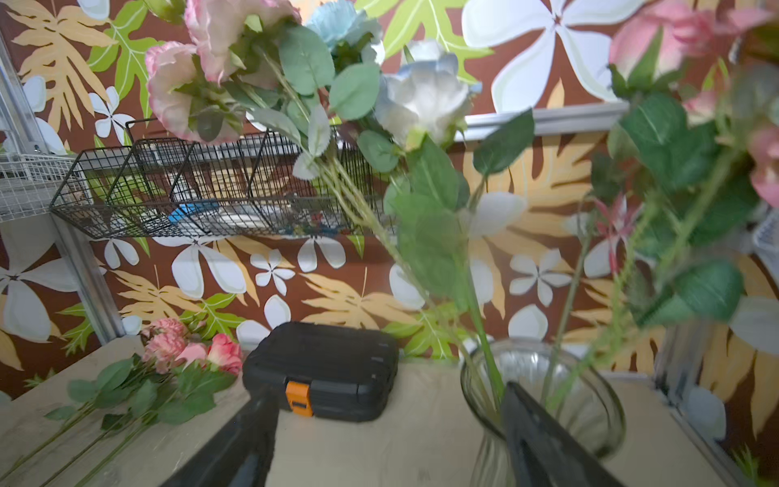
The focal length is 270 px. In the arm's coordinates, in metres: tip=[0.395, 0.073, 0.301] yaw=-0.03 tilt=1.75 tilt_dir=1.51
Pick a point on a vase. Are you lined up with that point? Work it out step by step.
Vase: at (590, 416)
Going straight down, the gripper lands: below the picture
Gap right in the picture: about 0.118 m
Gap up in the picture: about 0.060 m
Picture right, in the arm's axes = (cos(yaw), sin(yaw)) = (cos(-0.03), sin(-0.03)) = (1.000, -0.030)
Picture up, in the arm's axes = (-sin(yaw), cos(yaw)) = (0.030, 1.000)
Move = gap right * picture right + gap up * picture up = 0.118 * (1.000, -0.030) + 0.060 * (0.030, 1.000) = (0.120, 0.056) m
New position = tip + move = (0.395, 0.073) + (0.120, 0.056) = (0.515, 0.129) m
Distance to move = sqrt(0.120^2 + 0.056^2) = 0.132 m
Lined up (within 0.02 m)? 0.132 >= 0.02, so no
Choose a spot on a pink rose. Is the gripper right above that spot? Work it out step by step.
Pink rose: at (215, 19)
Going straight down, the gripper lands: below the picture
Gap right in the picture: about -0.087 m
Gap up in the picture: about 0.111 m
Picture right, in the arm's axes = (cos(yaw), sin(yaw)) = (cos(-0.03), sin(-0.03)) = (1.000, -0.030)
Picture up, in the arm's axes = (-sin(yaw), cos(yaw)) = (0.030, 1.000)
Move = gap right * picture right + gap up * picture up = -0.087 * (1.000, -0.030) + 0.111 * (0.030, 1.000) = (-0.084, 0.114) m
New position = tip + move = (0.395, 0.073) + (-0.084, 0.114) = (0.311, 0.187) m
Distance to move = sqrt((-0.084)^2 + 0.114^2) = 0.142 m
Lined up (within 0.02 m)? 0.142 >= 0.02, so no
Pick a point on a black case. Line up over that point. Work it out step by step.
Black case: at (345, 360)
Going straight down, the gripper lands: below the picture
Gap right in the picture: about -0.092 m
Gap up in the picture: about 0.292 m
Picture right, in the arm's axes = (cos(yaw), sin(yaw)) = (cos(-0.03), sin(-0.03)) = (1.000, -0.030)
Picture up, in the arm's axes = (-sin(yaw), cos(yaw)) = (0.030, 1.000)
Move = gap right * picture right + gap up * picture up = -0.092 * (1.000, -0.030) + 0.292 * (0.030, 1.000) = (-0.083, 0.295) m
New position = tip + move = (0.395, 0.073) + (-0.083, 0.295) = (0.312, 0.368) m
Distance to move = sqrt((-0.083)^2 + 0.295^2) = 0.306 m
Lined up already (within 0.02 m)? 0.306 >= 0.02, so no
